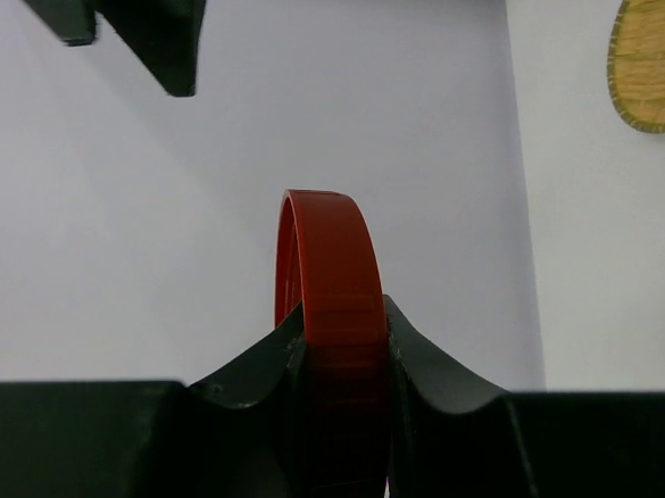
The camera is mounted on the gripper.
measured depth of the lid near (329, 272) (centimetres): 11.0
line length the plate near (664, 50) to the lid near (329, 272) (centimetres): 47.4
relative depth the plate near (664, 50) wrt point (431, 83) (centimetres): -36.1
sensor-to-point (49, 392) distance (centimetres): 3.5
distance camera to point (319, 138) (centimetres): 73.8
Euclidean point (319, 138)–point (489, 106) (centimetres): 30.1
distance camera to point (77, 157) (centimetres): 71.6
